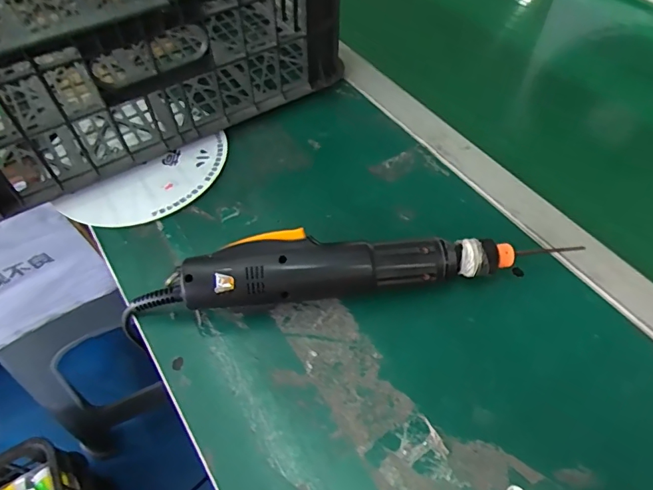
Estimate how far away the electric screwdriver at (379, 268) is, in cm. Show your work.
Edge pixels: (127, 337), (583, 248)
True size parallel to the image plane ≈ 34.3 cm
Size in pixels = √((583 − 127)² + (337 − 248)²) = 465 px
Focal length ≈ 460 px
Depth = focal length × true size / size in pixels = 460 × 34.3 / 465 = 33.9 cm
